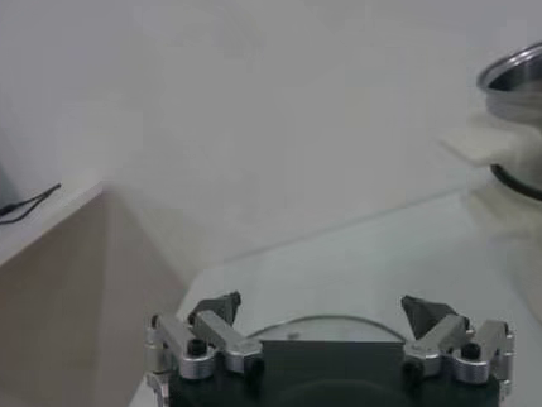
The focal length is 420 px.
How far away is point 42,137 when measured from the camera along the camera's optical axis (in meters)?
0.69

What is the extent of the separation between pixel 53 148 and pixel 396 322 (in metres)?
0.58

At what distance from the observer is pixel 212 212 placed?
27.13 inches

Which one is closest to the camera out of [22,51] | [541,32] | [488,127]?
[488,127]

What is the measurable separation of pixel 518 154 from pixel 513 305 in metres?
0.20

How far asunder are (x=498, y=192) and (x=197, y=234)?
49.5 centimetres

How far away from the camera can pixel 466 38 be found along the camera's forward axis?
54.7 centimetres

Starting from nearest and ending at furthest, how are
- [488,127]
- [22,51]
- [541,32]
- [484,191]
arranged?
[488,127], [484,191], [541,32], [22,51]

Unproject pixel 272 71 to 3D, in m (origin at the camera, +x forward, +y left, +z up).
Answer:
(0.600, -0.003, 0.189)

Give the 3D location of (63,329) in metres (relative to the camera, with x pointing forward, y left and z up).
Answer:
(0.810, 0.387, -0.236)

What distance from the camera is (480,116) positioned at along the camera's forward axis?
0.31 meters

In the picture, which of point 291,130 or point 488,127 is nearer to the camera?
point 488,127

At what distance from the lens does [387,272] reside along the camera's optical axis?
50.9 centimetres

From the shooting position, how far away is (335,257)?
0.59 metres

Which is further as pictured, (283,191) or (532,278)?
(283,191)

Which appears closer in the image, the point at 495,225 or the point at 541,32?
the point at 495,225

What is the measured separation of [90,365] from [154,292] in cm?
22.6

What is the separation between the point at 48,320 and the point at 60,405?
0.676ft

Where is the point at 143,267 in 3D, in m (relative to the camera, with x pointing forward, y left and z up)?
(0.743, 0.220, -0.111)

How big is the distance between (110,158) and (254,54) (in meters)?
0.28

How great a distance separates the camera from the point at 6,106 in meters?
0.68

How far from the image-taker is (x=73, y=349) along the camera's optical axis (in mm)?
824

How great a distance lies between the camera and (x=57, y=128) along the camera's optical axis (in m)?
0.68
